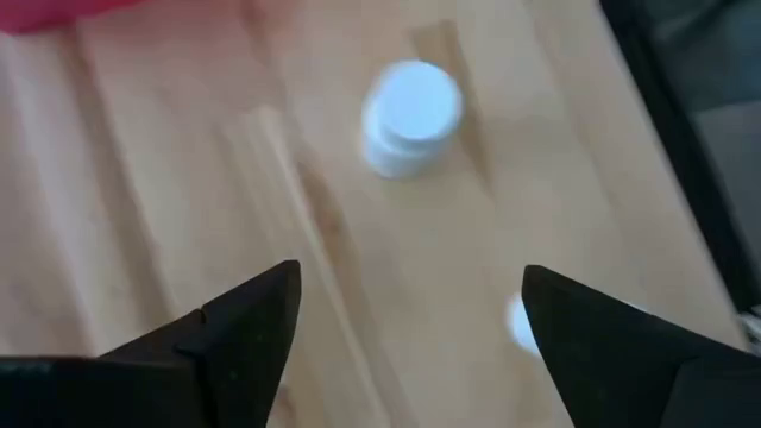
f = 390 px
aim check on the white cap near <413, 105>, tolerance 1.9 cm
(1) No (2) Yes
(1) No
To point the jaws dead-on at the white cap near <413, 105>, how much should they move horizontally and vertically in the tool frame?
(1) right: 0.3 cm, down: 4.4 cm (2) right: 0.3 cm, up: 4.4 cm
(2) right: 0.3 cm, up: 4.4 cm
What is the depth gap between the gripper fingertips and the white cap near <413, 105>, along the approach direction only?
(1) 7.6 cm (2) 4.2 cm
(1) 7.6 cm
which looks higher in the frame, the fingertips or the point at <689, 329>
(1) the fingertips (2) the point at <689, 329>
(1) the fingertips
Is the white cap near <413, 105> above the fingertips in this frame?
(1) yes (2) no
(1) yes
